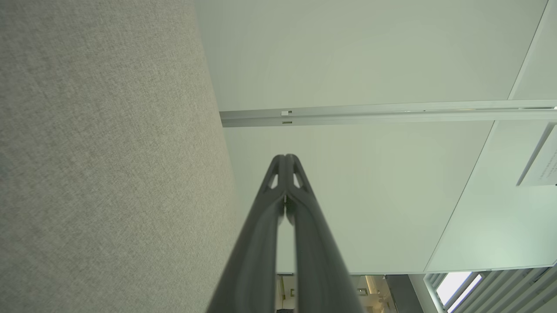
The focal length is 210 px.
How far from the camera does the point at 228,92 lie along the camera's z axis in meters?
0.703

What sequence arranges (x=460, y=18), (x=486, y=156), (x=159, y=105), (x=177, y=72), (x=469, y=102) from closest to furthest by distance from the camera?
1. (x=159, y=105)
2. (x=177, y=72)
3. (x=460, y=18)
4. (x=469, y=102)
5. (x=486, y=156)

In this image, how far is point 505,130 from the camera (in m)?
0.712

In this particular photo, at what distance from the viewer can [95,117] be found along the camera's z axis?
0.150 metres

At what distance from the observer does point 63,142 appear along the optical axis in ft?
0.420

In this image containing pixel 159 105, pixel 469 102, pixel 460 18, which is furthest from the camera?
pixel 469 102

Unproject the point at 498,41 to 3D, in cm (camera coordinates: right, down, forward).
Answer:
(63.3, -31.0, 57.3)

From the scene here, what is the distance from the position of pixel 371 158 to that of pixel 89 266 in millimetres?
815

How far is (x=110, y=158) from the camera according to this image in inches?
6.36

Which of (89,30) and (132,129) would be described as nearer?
(89,30)

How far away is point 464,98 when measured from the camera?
660 mm

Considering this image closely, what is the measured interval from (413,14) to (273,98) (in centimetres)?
45.5

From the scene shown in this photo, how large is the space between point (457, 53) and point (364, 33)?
284 millimetres

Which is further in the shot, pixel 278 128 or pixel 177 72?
pixel 278 128

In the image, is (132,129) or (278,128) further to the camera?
(278,128)

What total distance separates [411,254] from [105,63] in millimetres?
1331

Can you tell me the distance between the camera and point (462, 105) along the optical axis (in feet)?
2.208

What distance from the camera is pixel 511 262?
3.438 ft

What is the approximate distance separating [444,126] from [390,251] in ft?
2.196

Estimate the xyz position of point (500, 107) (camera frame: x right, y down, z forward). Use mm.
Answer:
(733, -139, 667)

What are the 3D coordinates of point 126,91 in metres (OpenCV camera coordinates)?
(-0.130, -0.050, 0.177)

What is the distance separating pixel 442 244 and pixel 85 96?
1359 mm

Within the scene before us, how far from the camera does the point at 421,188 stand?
0.847m
